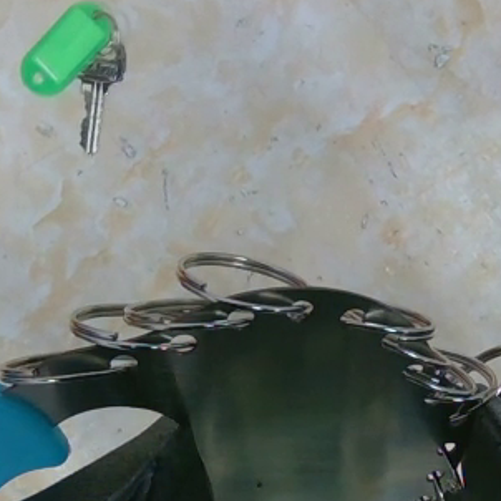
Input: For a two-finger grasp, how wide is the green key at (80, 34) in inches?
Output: 0.8
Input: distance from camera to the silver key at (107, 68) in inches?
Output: 11.7
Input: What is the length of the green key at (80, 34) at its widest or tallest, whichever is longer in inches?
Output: 2.0
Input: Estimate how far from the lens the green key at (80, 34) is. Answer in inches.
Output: 11.4
